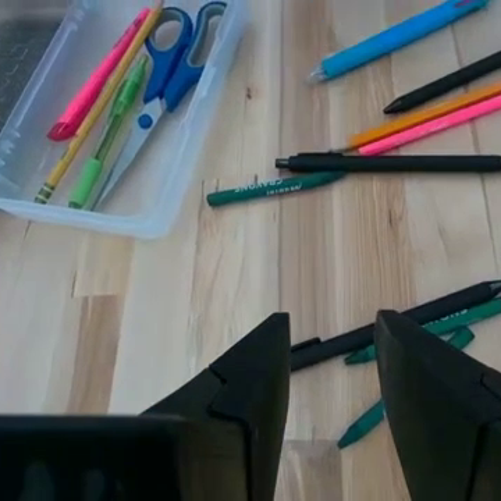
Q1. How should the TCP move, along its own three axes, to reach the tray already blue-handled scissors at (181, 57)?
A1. The tray already blue-handled scissors at (181, 57) are 9.5 cm left, 7.9 cm up and 26.7 cm forward.

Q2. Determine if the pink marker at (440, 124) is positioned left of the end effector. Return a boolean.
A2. false

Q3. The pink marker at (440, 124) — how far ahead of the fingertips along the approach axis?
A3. Still 19.4 cm.

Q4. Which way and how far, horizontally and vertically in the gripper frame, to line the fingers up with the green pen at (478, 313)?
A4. In the tool frame, pointing the fingers straight at the green pen at (478, 313) calls for a shift of 8.4 cm right and 5.1 cm down.

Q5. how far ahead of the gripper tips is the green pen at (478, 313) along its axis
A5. 11.0 cm.

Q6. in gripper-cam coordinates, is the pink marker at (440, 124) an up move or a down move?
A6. Up, in the camera frame.

